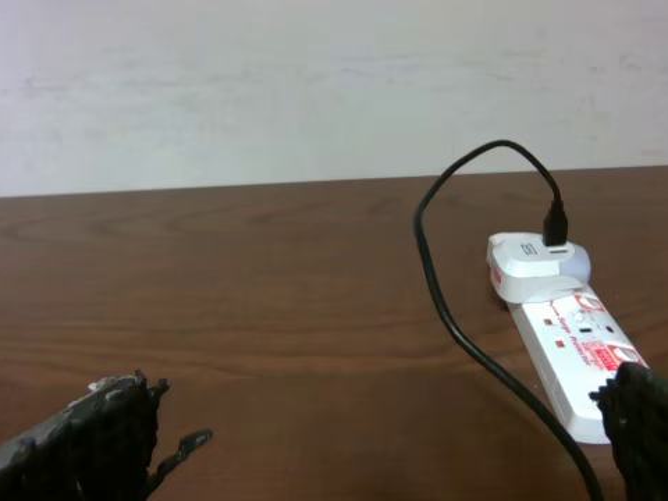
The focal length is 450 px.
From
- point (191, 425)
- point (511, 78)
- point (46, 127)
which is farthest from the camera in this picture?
point (46, 127)

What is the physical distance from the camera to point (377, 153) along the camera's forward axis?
1.944 ft

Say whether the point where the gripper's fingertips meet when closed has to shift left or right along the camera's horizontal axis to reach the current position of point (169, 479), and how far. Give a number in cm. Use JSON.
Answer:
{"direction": "left", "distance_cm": 10.1}

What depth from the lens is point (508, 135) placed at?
0.57m

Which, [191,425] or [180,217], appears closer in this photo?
[191,425]

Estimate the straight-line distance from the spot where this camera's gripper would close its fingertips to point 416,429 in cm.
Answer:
19.7

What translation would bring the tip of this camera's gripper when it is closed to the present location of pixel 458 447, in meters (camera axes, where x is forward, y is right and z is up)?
(0.164, 0.066, -0.081)

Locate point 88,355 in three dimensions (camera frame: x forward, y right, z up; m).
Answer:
(0.364, -0.189, -0.081)

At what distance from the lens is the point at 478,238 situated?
0.45 metres

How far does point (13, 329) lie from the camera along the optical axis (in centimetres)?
40.2

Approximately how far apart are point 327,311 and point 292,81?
31.1 cm

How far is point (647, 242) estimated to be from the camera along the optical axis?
0.42 metres

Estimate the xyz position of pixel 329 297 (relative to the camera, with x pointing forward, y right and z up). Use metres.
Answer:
(0.393, -0.003, -0.040)

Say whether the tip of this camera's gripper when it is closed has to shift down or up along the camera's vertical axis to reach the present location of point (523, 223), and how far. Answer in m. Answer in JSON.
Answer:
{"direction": "up", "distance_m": 0.063}

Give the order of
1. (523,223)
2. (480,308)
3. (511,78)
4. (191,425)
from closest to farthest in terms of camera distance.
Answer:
(191,425)
(480,308)
(523,223)
(511,78)

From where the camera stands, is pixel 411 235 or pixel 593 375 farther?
pixel 411 235

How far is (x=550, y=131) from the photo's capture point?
566 mm

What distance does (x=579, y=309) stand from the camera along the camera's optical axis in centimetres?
31.2

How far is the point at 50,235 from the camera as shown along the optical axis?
54.4cm

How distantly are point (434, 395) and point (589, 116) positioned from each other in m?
0.46

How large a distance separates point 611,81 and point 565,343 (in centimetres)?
40.9

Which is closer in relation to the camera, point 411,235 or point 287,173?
point 411,235

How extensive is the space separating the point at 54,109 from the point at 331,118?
342 millimetres

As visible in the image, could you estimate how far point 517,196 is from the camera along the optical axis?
51.5cm

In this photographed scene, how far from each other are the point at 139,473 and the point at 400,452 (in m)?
0.20

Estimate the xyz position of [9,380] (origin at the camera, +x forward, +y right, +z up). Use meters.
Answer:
(0.350, -0.238, -0.096)

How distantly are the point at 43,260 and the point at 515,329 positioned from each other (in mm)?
474
